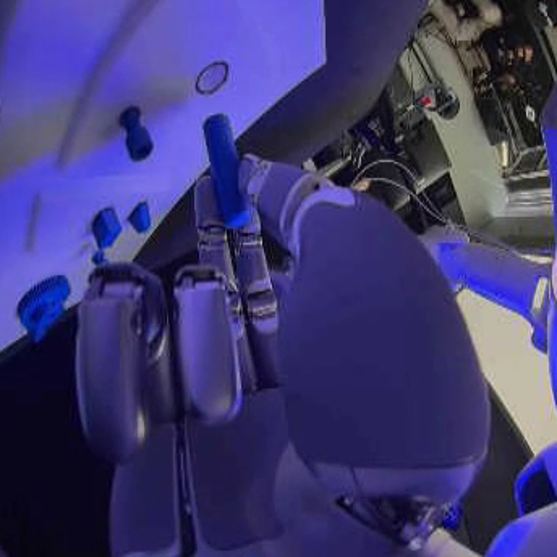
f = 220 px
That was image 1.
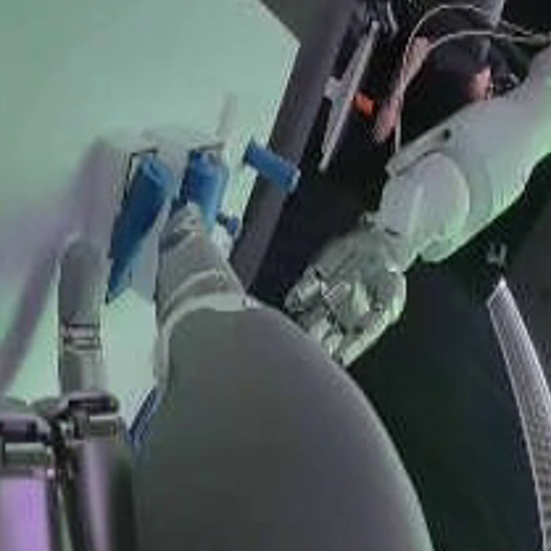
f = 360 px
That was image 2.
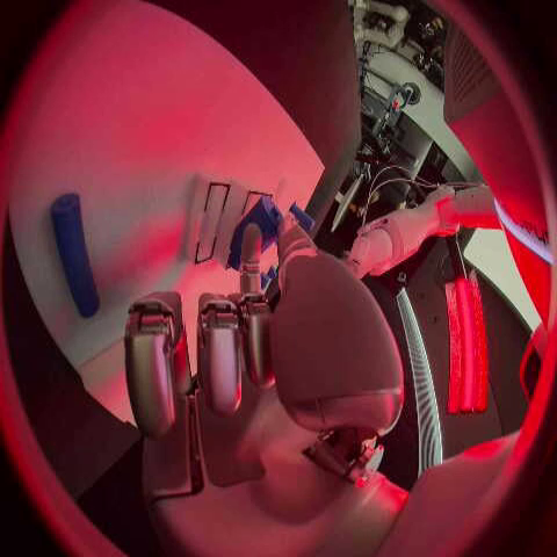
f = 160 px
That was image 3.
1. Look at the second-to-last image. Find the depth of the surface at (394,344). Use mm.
1886 mm
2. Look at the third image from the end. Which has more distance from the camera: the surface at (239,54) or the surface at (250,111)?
The surface at (250,111)
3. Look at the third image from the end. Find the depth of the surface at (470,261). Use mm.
361 mm
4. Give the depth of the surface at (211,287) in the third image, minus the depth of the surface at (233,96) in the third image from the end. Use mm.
48 mm
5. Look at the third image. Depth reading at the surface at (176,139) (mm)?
66 mm
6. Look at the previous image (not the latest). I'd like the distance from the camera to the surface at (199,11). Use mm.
151 mm
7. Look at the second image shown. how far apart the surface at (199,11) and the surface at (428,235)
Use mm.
351 mm
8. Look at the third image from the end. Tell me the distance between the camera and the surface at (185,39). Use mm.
71 mm
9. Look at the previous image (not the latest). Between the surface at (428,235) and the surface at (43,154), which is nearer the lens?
The surface at (43,154)
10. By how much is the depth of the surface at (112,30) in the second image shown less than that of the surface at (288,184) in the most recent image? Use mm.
105 mm
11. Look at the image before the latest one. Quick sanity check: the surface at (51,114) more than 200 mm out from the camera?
Nope
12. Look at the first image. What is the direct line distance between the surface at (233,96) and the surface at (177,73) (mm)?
62 mm
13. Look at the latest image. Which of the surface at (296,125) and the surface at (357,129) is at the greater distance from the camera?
The surface at (357,129)
